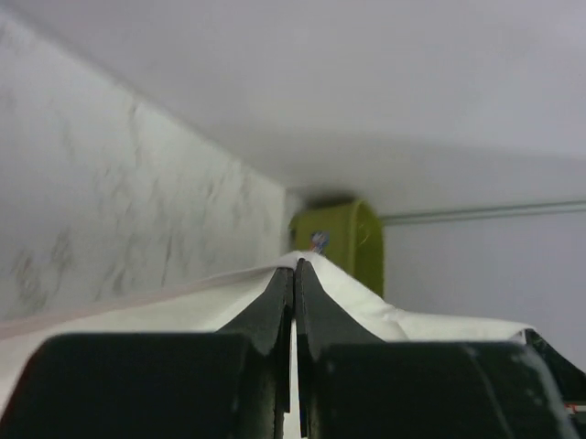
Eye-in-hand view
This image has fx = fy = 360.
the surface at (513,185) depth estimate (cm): 75
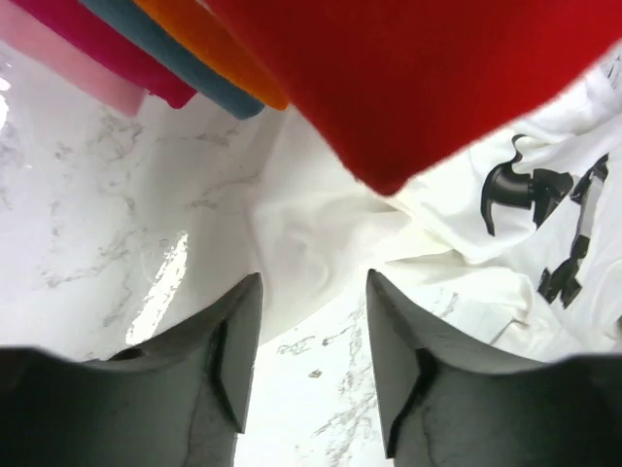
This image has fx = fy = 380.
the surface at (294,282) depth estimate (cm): 24
